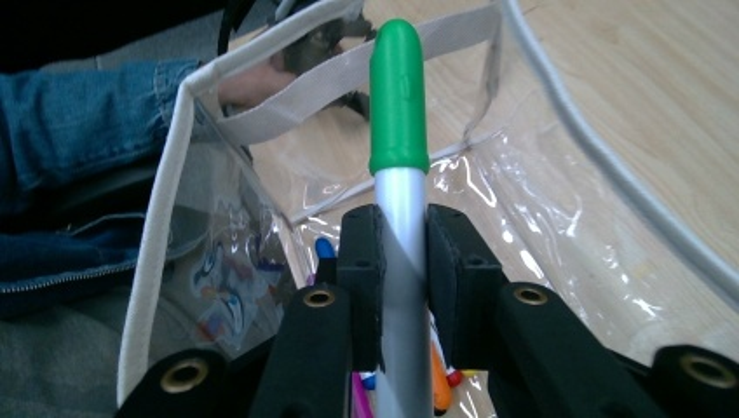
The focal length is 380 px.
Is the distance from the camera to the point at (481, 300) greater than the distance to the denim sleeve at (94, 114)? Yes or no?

No

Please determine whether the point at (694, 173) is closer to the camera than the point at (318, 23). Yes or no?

No

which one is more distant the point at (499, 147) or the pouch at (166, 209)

The point at (499, 147)

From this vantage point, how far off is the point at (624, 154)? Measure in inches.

13.9 inches

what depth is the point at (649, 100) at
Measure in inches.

14.7 inches

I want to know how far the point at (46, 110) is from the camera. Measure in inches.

14.7 inches

